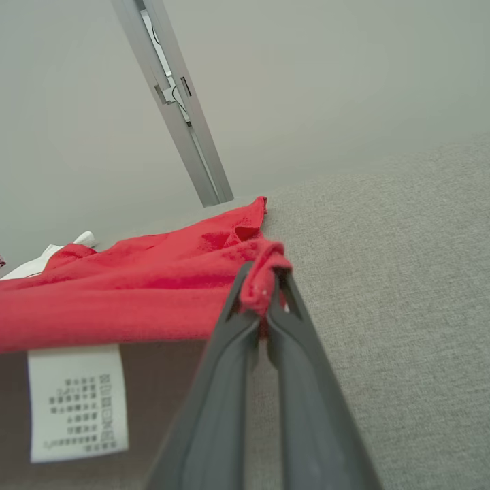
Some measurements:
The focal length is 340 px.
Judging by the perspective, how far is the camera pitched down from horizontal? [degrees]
33 deg.
